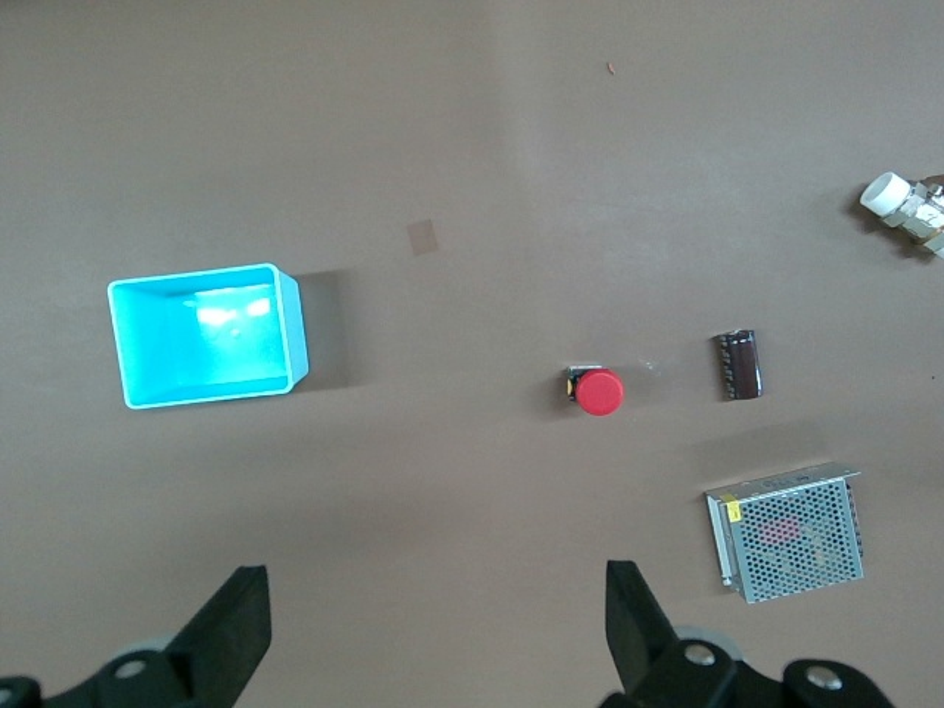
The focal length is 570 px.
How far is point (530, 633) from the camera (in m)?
0.569
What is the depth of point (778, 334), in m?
0.541
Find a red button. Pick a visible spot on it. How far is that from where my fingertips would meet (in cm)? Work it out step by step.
Where the fingertips would meet: at (440, 576), depth ≈ 16.4 cm
Red button: at (598, 391), depth ≈ 47.1 cm
Forward = object depth − fingertip depth = 47.1 − 16.4 = 30.7 cm
Right of the fingertips ≈ 11.0 cm
Down from the fingertips ≈ -3.7 cm
Straight-line distance = √(forward² + right² + down²) = √(30.7² + 11.0² + (-3.7)²) = 32.8 cm
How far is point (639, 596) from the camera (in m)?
0.128
